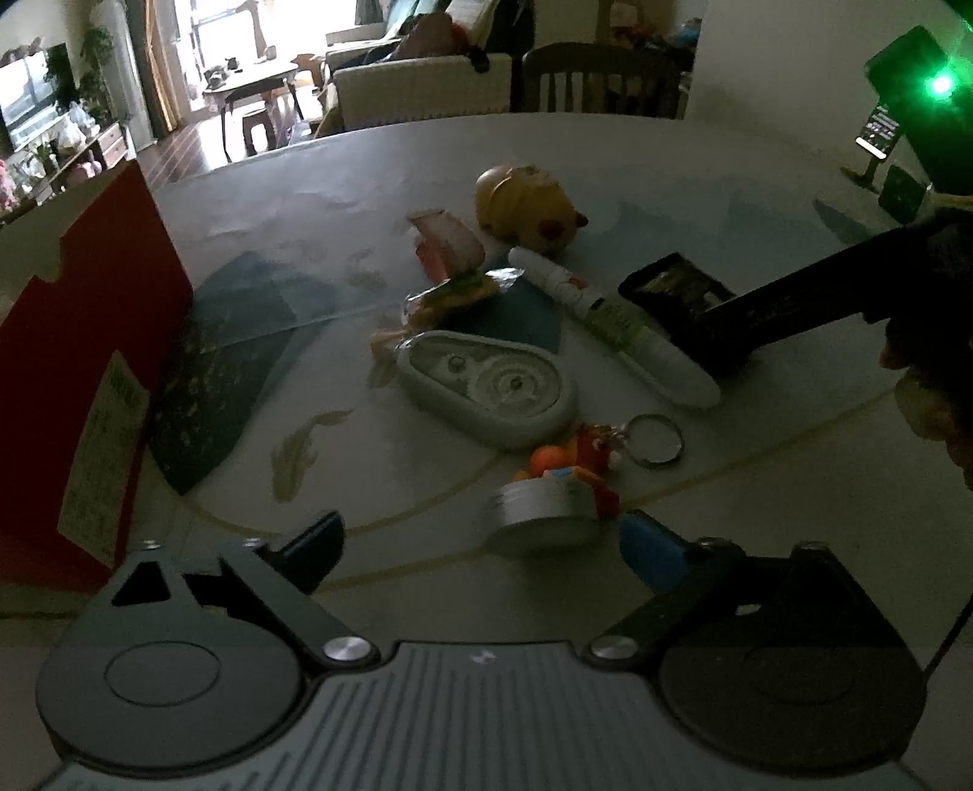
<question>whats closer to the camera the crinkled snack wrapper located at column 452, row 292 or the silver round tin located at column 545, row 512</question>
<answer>The silver round tin is nearer.</answer>
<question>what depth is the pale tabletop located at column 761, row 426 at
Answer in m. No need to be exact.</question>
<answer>Estimated at 0.20 metres.</answer>
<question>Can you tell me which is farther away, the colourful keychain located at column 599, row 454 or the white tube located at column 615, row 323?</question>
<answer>The white tube.</answer>
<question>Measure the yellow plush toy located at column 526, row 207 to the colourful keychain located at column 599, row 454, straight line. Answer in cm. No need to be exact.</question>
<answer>Around 16 centimetres, point to point.</answer>
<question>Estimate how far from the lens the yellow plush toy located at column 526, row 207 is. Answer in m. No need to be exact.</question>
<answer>It's about 0.25 metres away.</answer>
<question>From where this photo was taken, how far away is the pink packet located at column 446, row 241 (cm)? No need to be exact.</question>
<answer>24 centimetres or so.</answer>
